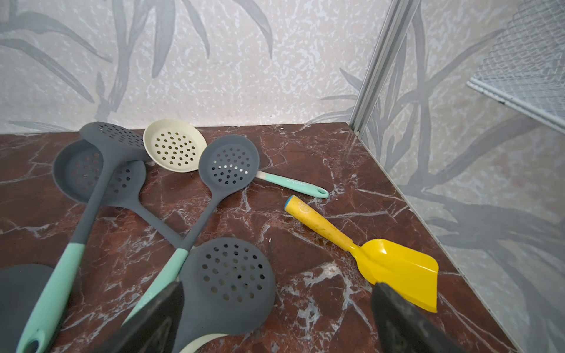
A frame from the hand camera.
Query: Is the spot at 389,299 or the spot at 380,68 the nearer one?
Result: The spot at 389,299.
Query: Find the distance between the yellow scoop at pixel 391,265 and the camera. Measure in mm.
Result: 249 millimeters.
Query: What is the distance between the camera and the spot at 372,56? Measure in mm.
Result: 447 millimeters.
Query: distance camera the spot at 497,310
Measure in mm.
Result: 279 millimeters.
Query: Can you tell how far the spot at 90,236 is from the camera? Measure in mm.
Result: 262 millimeters.
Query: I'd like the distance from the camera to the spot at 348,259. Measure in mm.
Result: 269 millimeters.
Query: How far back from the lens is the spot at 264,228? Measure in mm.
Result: 291 millimeters.
